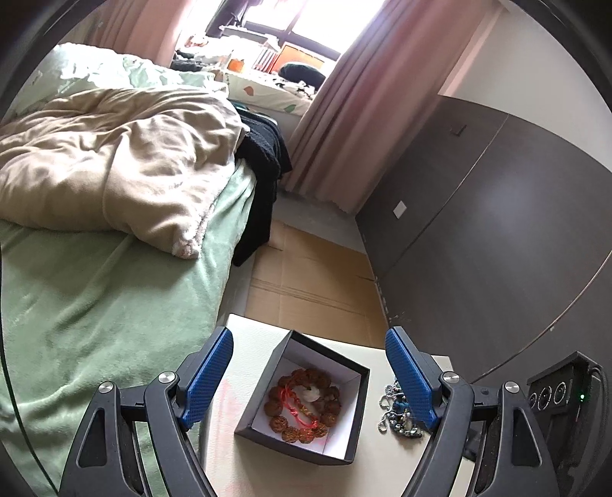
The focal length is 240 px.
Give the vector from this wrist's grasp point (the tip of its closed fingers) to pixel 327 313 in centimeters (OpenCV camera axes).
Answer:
(8.5, 16.8, 84.8)

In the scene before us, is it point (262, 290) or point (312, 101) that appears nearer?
point (262, 290)

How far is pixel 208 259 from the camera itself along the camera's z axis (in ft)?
1.069

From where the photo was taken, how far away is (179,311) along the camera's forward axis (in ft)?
0.804

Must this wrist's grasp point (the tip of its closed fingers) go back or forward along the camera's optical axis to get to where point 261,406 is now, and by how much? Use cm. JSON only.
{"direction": "forward", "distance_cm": 7.5}

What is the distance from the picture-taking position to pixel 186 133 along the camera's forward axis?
0.386 m

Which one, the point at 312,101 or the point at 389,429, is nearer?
the point at 389,429

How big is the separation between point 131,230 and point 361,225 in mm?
1551

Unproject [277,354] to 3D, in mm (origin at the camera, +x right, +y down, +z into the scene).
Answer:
(-30, 88, 220)

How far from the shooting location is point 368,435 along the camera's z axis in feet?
0.770

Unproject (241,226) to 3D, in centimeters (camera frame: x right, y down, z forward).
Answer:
(-14.0, -8.3, 48.2)

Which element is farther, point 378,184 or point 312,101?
point 378,184

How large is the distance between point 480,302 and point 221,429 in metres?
0.853

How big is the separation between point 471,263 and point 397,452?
2.545 feet

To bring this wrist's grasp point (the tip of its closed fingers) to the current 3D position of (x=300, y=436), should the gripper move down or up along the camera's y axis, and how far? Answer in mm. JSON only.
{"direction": "down", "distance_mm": 137}

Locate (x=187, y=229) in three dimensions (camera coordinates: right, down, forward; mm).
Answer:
(-161, -48, 281)

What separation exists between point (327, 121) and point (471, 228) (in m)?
0.977

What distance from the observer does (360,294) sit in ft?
3.814

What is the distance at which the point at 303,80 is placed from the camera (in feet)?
3.946

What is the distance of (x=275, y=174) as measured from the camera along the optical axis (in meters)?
0.704

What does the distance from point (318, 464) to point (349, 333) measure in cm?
78.9

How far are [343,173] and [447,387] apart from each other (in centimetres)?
156.1

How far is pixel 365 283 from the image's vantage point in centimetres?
124.6

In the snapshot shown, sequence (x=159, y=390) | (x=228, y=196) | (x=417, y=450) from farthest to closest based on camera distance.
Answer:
(x=228, y=196)
(x=417, y=450)
(x=159, y=390)

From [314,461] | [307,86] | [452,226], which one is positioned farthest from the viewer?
[307,86]

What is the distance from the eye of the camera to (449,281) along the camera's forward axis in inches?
32.82

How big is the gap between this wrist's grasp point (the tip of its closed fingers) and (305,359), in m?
0.142
